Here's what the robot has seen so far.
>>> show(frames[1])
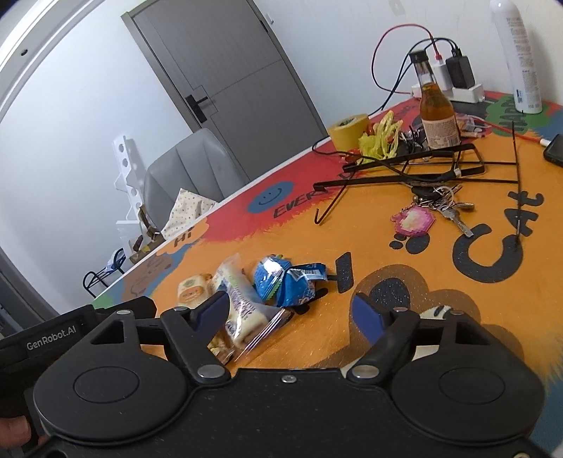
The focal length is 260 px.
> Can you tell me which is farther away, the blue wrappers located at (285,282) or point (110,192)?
point (110,192)
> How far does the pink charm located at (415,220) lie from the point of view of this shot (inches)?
9.9 inches
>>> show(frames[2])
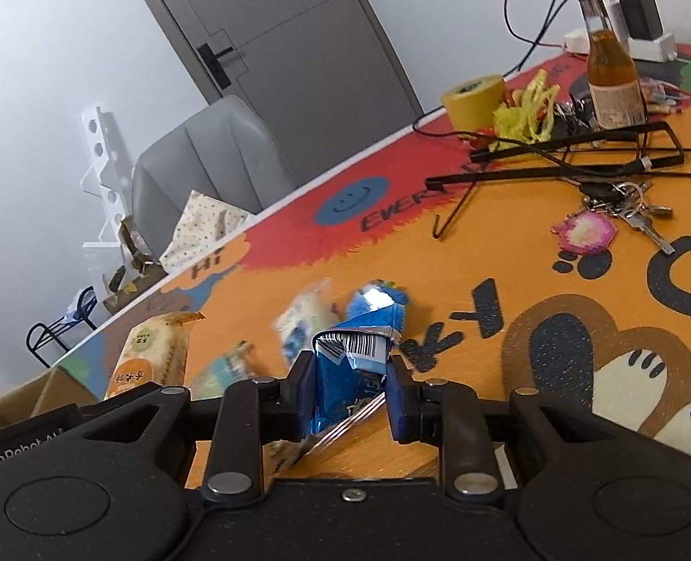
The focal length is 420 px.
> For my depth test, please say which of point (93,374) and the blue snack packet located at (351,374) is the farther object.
point (93,374)
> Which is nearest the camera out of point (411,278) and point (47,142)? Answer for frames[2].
point (411,278)
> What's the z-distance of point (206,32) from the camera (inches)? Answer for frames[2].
63.5 inches
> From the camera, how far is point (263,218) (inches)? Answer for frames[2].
23.1 inches
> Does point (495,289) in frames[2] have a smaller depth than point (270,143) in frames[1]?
yes
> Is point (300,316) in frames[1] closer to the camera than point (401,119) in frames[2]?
yes
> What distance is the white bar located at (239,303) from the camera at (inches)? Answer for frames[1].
9.5 inches
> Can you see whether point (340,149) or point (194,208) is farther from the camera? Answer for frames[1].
point (194,208)
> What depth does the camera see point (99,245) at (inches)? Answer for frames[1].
76.6 inches
